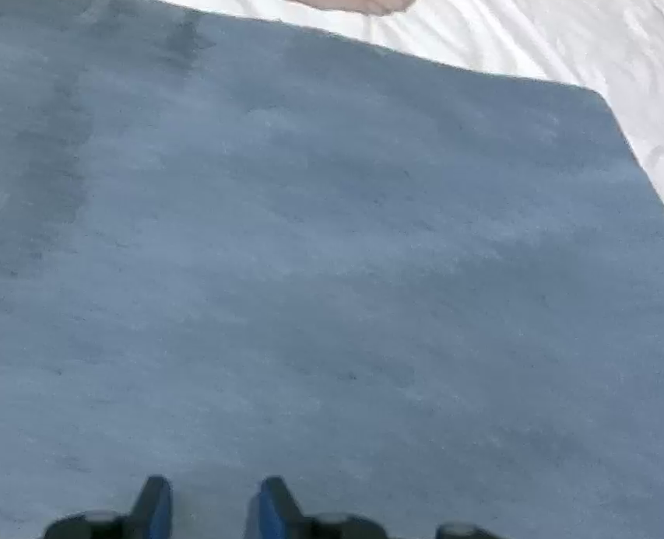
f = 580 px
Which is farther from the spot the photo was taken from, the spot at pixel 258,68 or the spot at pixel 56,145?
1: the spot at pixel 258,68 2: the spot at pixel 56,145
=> 1: the spot at pixel 258,68
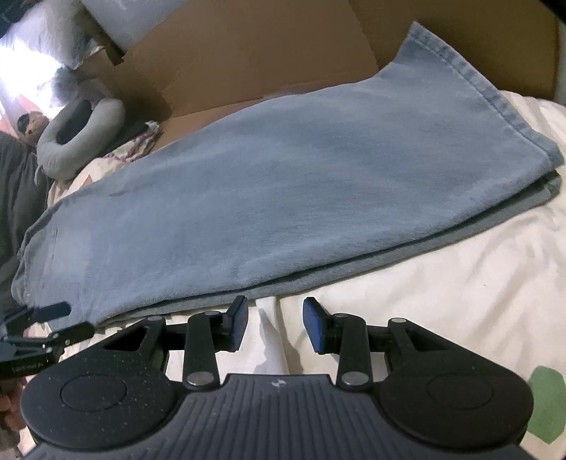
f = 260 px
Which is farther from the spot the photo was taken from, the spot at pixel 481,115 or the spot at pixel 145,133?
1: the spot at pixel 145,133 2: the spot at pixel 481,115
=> 1: the spot at pixel 145,133
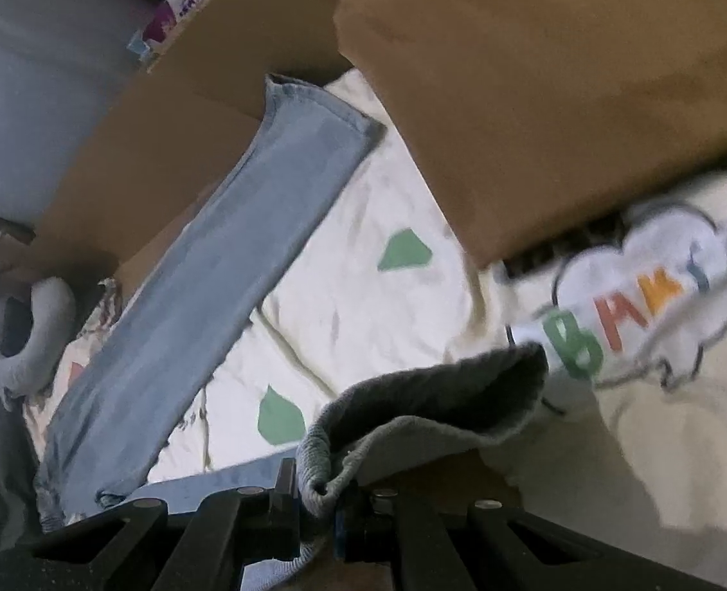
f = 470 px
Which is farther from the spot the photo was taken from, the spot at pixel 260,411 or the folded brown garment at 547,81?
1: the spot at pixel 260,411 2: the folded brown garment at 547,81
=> 1: the spot at pixel 260,411
